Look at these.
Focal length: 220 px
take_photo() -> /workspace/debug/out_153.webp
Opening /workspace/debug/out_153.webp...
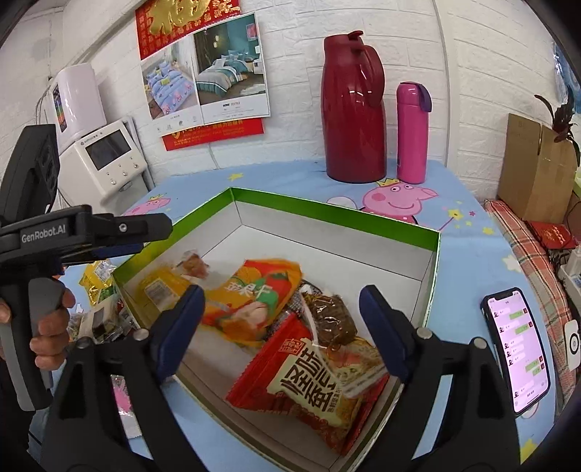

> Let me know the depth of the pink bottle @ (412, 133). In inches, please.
12.8in.
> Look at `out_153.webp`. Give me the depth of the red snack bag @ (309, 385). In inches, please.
4.5in.
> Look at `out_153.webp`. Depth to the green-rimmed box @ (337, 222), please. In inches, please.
9.1in.
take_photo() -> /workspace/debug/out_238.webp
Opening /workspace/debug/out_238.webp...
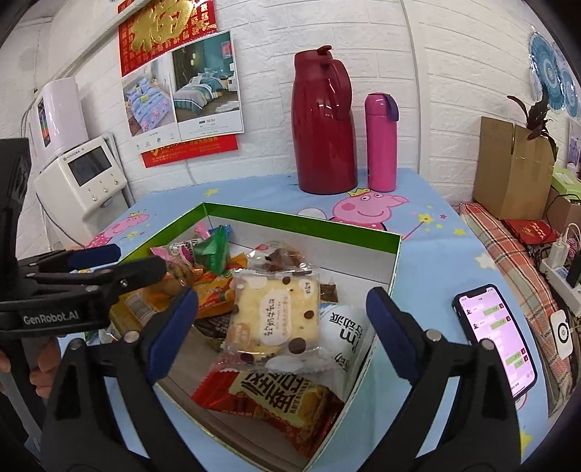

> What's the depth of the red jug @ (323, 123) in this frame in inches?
15.0in.
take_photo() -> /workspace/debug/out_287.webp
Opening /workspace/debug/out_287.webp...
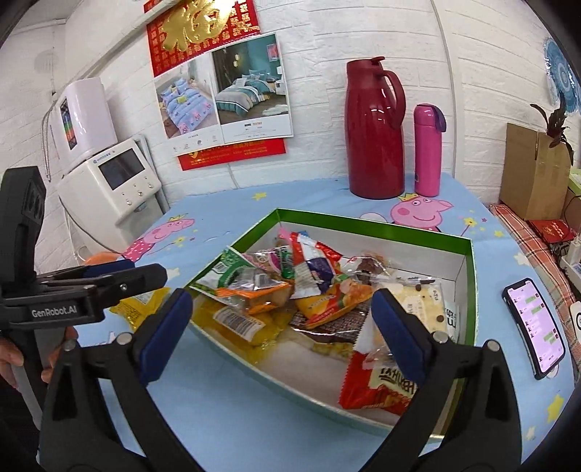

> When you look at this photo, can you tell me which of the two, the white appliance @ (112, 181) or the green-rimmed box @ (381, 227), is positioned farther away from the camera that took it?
The white appliance.
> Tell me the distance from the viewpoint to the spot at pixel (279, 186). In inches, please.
23.8in.
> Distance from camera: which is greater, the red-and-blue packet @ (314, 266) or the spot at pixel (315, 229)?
The spot at pixel (315, 229).
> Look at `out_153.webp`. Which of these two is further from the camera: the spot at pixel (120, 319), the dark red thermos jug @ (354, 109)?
The dark red thermos jug @ (354, 109).
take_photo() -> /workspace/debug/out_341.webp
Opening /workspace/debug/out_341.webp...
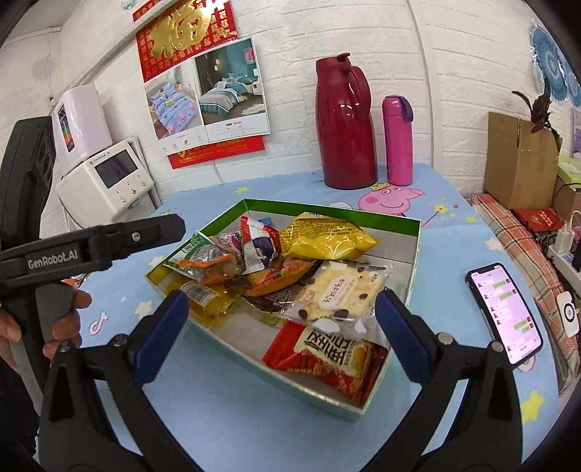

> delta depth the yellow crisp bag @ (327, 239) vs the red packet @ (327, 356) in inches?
2.3in.
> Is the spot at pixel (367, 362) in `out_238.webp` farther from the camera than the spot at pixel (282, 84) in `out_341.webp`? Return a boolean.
False
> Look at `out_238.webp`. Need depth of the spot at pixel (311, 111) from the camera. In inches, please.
14.9in.
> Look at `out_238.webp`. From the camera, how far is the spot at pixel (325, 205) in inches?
15.9in.
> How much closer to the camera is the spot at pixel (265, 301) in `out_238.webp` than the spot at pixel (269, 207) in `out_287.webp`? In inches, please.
14.2in.
